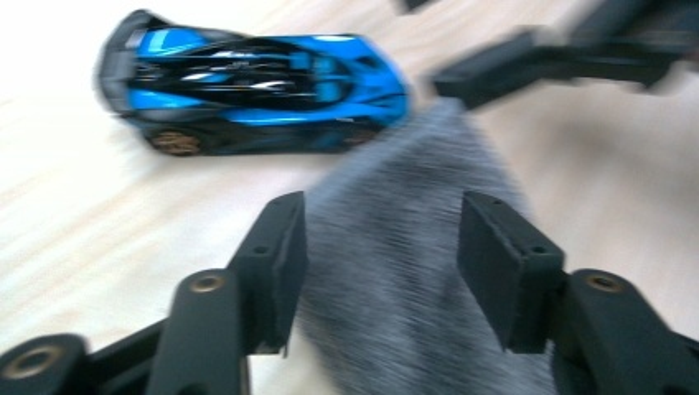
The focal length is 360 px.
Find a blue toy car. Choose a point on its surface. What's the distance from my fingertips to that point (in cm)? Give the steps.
Where the fingertips would meet: at (380, 221), depth: about 11.4 cm
Blue toy car: at (221, 92), depth: about 16.3 cm
Forward = object depth - fingertip depth = 16.3 - 11.4 = 4.9 cm
Right of the fingertips: about -6.8 cm
Down from the fingertips: about -5.6 cm
Total distance = sqrt(forward^2 + right^2 + down^2) = sqrt(4.9^2 + (-6.8)^2 + (-5.6)^2) = 10.1 cm
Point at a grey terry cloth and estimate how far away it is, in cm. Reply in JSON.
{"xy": [394, 325], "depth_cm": 12.1}
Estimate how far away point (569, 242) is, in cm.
18.8
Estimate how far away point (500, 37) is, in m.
0.264
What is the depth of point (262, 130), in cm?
16.8
